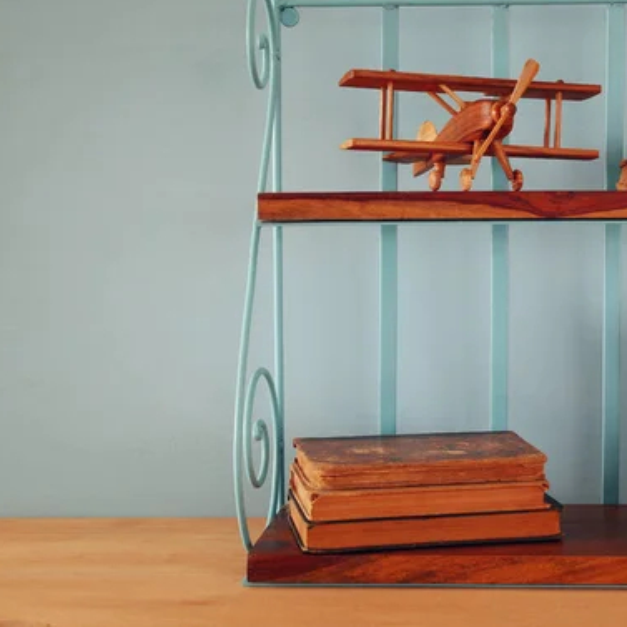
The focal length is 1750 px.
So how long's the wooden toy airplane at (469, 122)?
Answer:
0.19 m.
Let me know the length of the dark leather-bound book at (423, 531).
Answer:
0.19 m.
